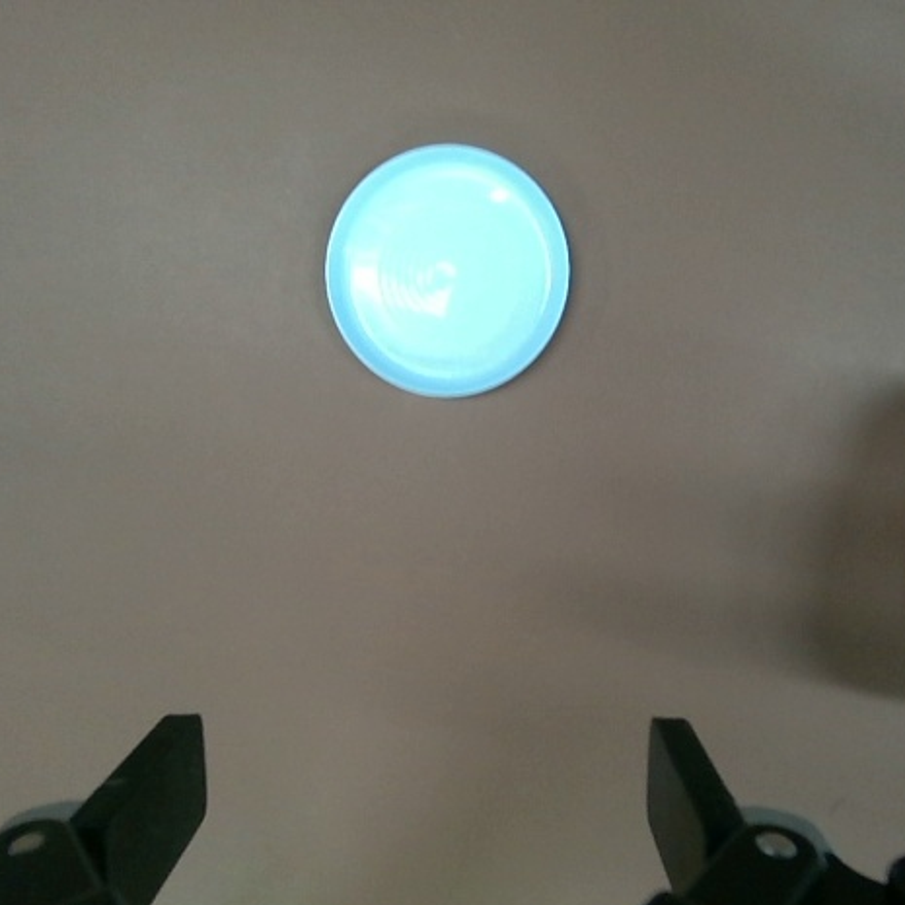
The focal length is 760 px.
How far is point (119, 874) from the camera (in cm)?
11.9
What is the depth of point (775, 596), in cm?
61.1
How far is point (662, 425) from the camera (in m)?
0.595
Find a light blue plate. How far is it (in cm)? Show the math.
Pixel: (448, 263)
Edge pixels: (447, 144), (447, 396)
Size in the image = 396 - 144 = 252 px
Real size ~ 18.6 cm
Depth = focal length * real size / size in the image = 760 * 18.6 / 252 = 56.1 cm
